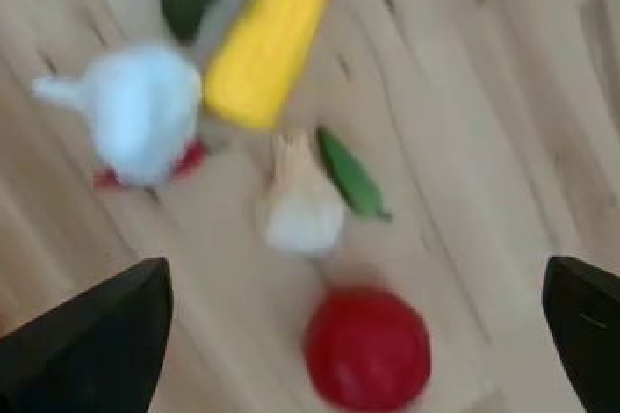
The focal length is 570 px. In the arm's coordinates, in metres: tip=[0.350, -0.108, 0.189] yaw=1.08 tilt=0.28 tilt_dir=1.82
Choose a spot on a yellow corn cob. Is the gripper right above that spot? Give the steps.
Yellow corn cob: pixel (257, 64)
Going straight down, the gripper lands at: (247, 162)
Offset right in the image ≈ 0.000 m
Offset up in the image ≈ 0.048 m
Image right, in the arm's axes = (cos(yaw), sin(yaw)) = (cos(1.08), sin(1.08)) = (0.471, 0.882)
Image up, in the arm's axes = (-sin(yaw), cos(yaw)) = (-0.882, 0.471)
Move = offset right × image right + offset up × image up = 0.000 × (0.471, 0.882) + 0.048 × (-0.882, 0.471) = (-0.042, 0.023) m
Target = tip + move = (0.350, -0.108) + (-0.042, 0.023) = (0.308, -0.085) m
Length of the move = √((-0.042)² + 0.023²) = 0.048 m
Lined up (within 0.02 m)? 0.048 ≥ 0.02, so no
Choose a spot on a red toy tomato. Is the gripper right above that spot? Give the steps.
Red toy tomato: pixel (366, 331)
Going straight down, the gripper lands at: (247, 162)
Offset right in the image ≈ 0.051 m
Offset up in the image ≈ -0.078 m
Image right, in the arm's axes = (cos(yaw), sin(yaw)) = (cos(1.08), sin(1.08)) = (0.471, 0.882)
Image up, in the arm's axes = (-sin(yaw), cos(yaw)) = (-0.882, 0.471)
Move = offset right × image right + offset up × image up = 0.051 × (0.471, 0.882) + (-0.078) × (-0.882, 0.471) = (0.093, 0.008) m
Target = tip + move = (0.350, -0.108) + (0.093, 0.008) = (0.443, -0.100) m
Length of the move = √(0.093² + 0.008²) = 0.093 m
Lined up (within 0.02 m)? 0.093 ≥ 0.02, so no
